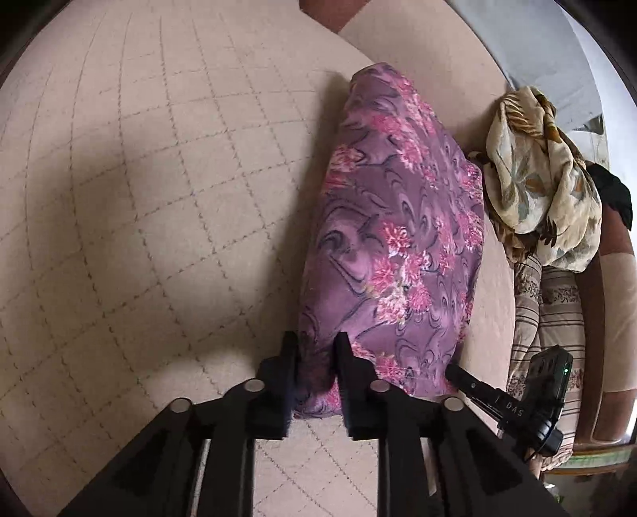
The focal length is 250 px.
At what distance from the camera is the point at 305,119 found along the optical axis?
0.165 m

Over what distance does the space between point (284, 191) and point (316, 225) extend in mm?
35

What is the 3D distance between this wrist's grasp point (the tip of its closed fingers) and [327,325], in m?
0.024

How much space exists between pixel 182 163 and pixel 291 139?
79mm

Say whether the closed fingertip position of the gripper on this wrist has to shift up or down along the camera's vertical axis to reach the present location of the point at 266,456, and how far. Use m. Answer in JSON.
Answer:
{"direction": "down", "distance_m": 0.072}

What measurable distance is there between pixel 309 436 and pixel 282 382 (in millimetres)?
81

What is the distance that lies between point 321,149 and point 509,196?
1.330 ft

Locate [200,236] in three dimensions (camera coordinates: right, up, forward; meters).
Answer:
(-0.057, 0.018, 0.113)

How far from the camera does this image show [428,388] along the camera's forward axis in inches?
6.99

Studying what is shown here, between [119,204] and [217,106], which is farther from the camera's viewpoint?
[217,106]

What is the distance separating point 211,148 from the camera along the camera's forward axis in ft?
0.396

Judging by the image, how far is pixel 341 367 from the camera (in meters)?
0.092

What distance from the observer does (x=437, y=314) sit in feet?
0.575

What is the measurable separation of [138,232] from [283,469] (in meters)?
0.156

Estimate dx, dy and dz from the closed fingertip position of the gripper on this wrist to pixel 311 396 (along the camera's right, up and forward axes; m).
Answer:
(-0.001, -0.024, -0.026)

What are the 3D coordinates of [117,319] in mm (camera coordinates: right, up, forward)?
(-91, -21, 84)

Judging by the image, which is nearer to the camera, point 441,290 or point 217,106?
point 217,106

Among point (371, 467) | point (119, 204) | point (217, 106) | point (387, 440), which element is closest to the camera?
point (387, 440)

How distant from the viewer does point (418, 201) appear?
0.155m

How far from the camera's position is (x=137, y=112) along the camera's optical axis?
94 millimetres

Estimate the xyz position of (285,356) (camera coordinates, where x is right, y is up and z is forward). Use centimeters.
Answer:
(-1.2, -3.4, 9.6)

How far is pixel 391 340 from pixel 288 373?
0.254 ft

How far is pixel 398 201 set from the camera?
14.0 centimetres

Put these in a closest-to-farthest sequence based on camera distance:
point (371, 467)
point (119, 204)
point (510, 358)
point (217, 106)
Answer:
point (119, 204), point (217, 106), point (371, 467), point (510, 358)

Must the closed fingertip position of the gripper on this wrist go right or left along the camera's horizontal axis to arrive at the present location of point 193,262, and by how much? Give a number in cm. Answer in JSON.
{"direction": "left", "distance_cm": 5.9}

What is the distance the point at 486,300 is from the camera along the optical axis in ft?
1.087

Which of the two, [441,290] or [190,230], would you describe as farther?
[441,290]
